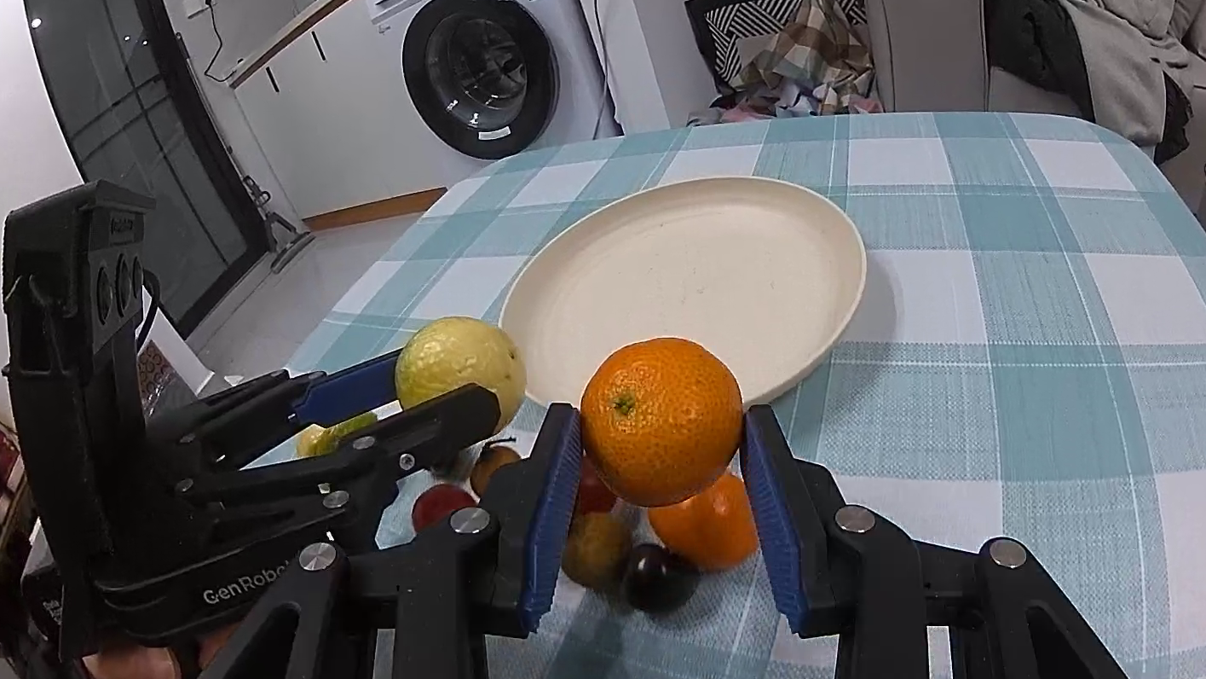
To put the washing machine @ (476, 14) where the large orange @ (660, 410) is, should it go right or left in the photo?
right
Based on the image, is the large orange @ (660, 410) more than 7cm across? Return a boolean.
false
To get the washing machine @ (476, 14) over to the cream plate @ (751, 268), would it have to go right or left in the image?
right
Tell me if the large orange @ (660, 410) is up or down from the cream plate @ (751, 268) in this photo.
down
